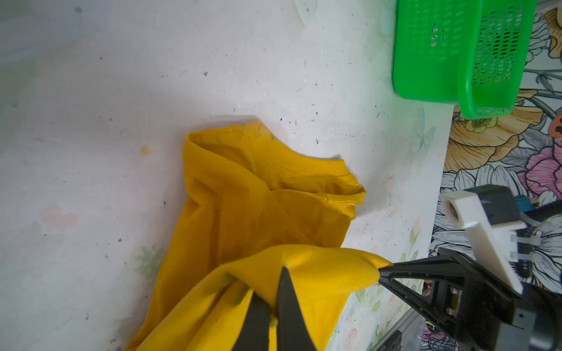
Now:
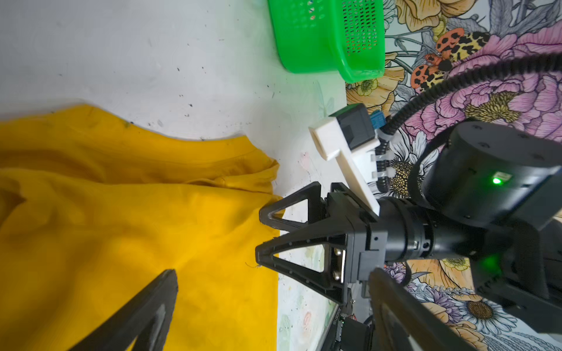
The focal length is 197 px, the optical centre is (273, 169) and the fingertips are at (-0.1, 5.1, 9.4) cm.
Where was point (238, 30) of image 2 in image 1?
[364, 55]
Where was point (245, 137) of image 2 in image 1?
[342, 160]
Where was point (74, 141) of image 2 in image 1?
[249, 144]
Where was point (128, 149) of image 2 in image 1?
[269, 154]
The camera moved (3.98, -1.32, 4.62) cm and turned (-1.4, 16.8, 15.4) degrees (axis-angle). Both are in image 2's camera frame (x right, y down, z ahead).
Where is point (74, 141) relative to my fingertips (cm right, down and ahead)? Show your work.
Same point in image 1: (249, 144)
Lens distortion: small
With the camera's turn undone = (249, 144) rotated by (1.4, -16.8, -15.4) degrees = (180, 153)
Shift in x = 180 - 74 = 106 px
Pixels from centre = 180 - 273 = -93 px
Depth = (focal length · move right - pixels from centre · move ahead) / shift = (197 · 3.98 - (-93) · 4.62) / 106 = (784.06 - (-429.66)) / 106 = 1213.72 / 106 = 11.5 cm
Right of the camera = (x - centre x) · depth / focal length = (74 - 273) · 11.5 / 197 = -11.6 cm
Down from the camera = (y - centre y) · depth / focal length = (141 - 169) · 11.5 / 197 = -1.6 cm
From the fingertips = (right, down, depth) - fingertips = (-11.6, -1.6, 11.5) - (-0.1, 5.1, 9.4) = (-11.5, -6.7, 2.1) cm
Between the fingers? no
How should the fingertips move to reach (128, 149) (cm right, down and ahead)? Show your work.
Same point in image 1: (269, 154)
Lens distortion: small
With the camera's turn undone = (269, 154) rotated by (1.4, -16.8, -15.4) degrees = (205, 158)
Shift in x = 205 - 128 = 77 px
Pixels from centre = 205 - 273 = -68 px
Depth = (focal length · move right - pixels from centre · move ahead) / shift = (197 · 3.98 - (-68) · 4.62) / 77 = (784.06 - (-314.16)) / 77 = 1098.22 / 77 = 14.3 cm
Right of the camera ≈ -10.5 cm
Down from the camera ≈ -1.3 cm
From the fingertips = (right, down, depth) - fingertips = (-10.5, -1.3, 14.3) - (-0.1, 5.1, 9.4) = (-10.4, -6.4, 4.9) cm
Between the fingers? no
